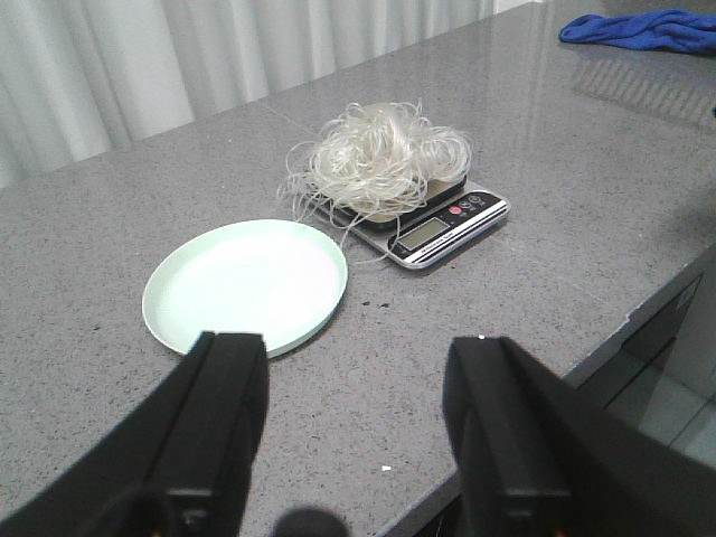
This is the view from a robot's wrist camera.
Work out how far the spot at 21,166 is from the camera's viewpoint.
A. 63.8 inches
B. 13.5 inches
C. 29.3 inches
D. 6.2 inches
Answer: C. 29.3 inches
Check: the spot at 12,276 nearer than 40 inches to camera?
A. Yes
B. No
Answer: A. Yes
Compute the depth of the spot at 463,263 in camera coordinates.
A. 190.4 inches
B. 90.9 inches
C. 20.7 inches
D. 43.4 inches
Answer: C. 20.7 inches
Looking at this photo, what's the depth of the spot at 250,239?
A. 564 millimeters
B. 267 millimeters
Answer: A. 564 millimeters
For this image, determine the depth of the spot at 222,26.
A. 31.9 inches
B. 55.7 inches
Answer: A. 31.9 inches
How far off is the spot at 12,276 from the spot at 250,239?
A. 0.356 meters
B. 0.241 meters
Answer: B. 0.241 meters
